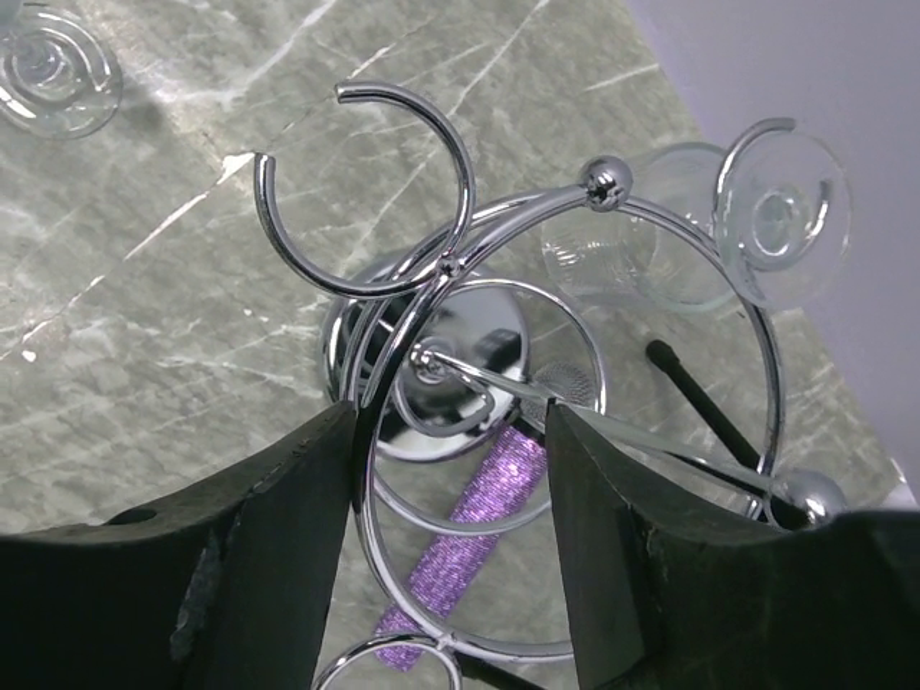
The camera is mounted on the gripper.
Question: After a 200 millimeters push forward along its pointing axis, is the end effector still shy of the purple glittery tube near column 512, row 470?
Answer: nope

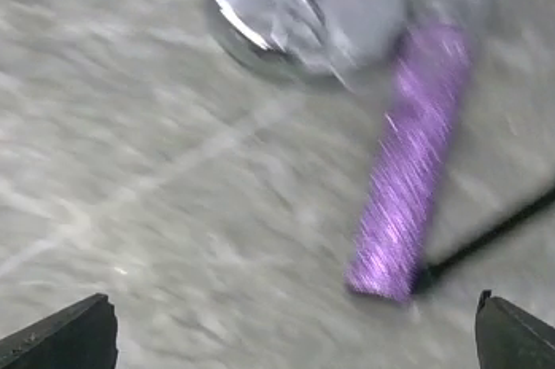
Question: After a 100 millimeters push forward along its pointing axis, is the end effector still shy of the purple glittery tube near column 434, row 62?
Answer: yep

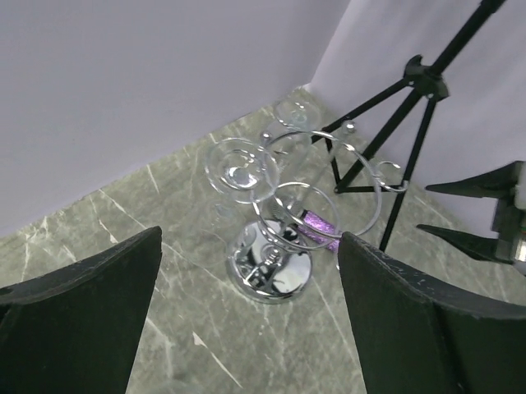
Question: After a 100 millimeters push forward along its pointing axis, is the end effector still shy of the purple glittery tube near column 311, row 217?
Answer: yep

